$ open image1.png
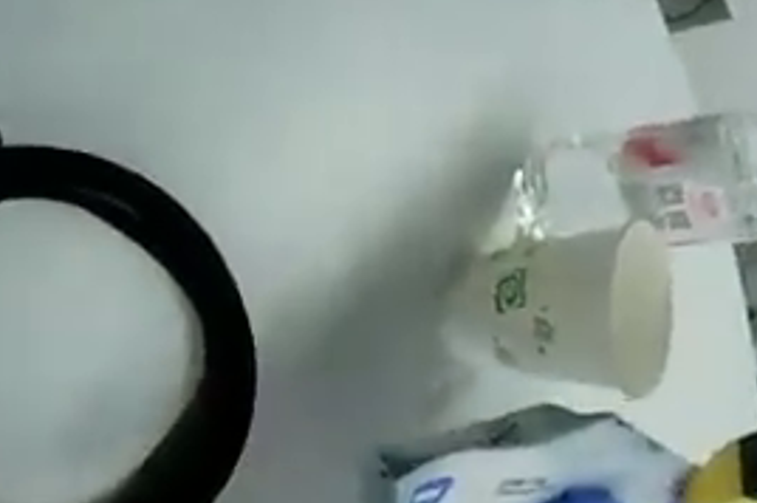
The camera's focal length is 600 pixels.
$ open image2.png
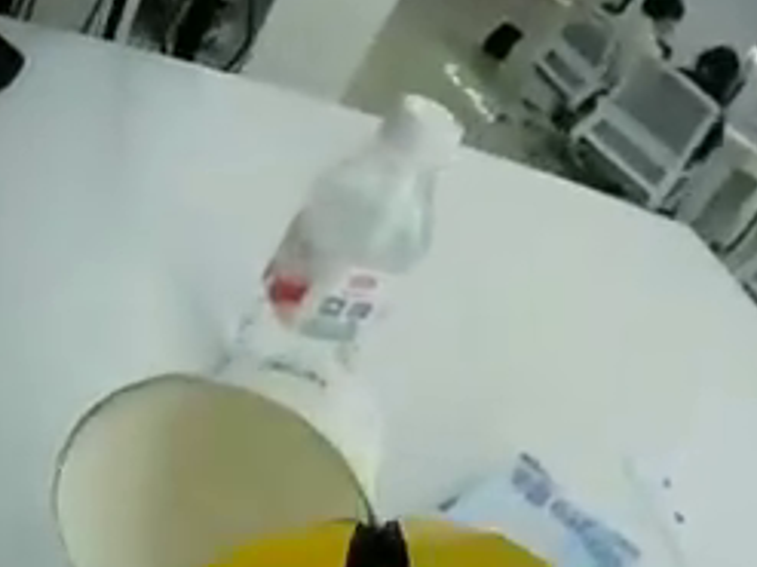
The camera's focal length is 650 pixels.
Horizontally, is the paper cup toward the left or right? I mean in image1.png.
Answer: Right
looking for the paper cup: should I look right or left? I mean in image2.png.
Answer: Left
